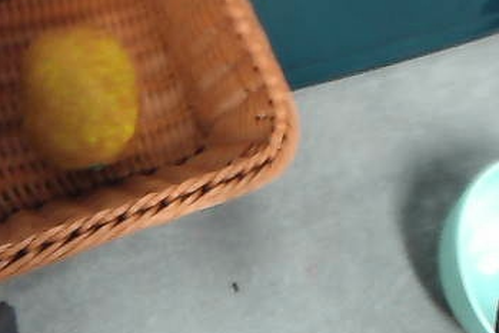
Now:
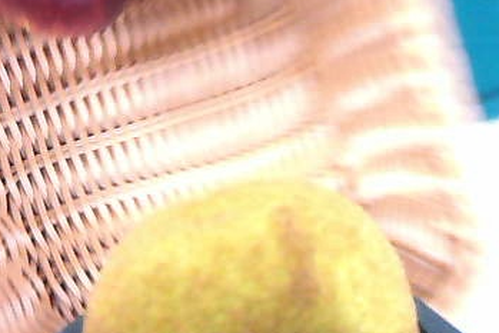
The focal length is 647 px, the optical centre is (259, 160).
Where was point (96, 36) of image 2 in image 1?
[6, 10]
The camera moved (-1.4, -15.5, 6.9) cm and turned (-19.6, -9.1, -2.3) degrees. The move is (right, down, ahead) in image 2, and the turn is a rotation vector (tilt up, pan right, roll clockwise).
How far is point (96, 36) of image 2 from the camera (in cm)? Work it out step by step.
Match in image 1: (6, 10)
Lens distortion: small
With the camera's turn undone = (6, 10) rotated by (19.6, 9.1, 2.3) degrees = (102, -249)
Disparity in y = -249 − 36 = -285 px
Pixels from centre = -249 − 160 = -409 px
Depth = (focal length × move down − pixels from centre × move ahead) / disparity = (647 × (-15.5) − (-409) × 6.9) / (-285) = (-10028.5 − (-2822.1)) / (-285) = -7206.4 / (-285) = 25.3 cm
